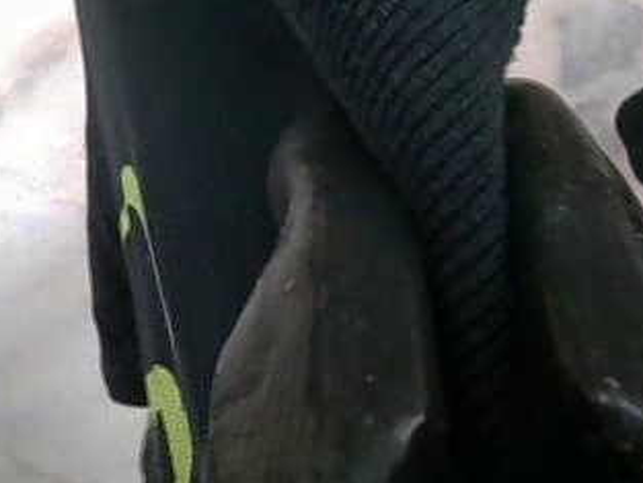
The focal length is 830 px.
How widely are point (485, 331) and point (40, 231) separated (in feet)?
2.88

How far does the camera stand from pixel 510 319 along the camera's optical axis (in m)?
0.06

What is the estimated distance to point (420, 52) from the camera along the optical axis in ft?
0.21

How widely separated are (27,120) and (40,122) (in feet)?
0.04

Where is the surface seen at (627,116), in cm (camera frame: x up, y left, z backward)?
(13.7, -33.4, -89.2)

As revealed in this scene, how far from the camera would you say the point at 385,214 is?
64 millimetres

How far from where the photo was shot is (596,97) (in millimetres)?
1055

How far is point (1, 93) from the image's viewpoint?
0.93m

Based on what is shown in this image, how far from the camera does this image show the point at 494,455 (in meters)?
0.06

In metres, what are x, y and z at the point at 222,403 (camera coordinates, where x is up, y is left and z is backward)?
(-0.012, 0.007, -0.062)

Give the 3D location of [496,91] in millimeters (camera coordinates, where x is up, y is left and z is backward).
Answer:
(12, -14, -67)

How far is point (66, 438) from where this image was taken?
0.82 metres

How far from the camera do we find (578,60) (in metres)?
1.07

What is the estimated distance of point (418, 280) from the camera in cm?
6.1

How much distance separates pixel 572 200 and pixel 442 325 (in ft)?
0.04
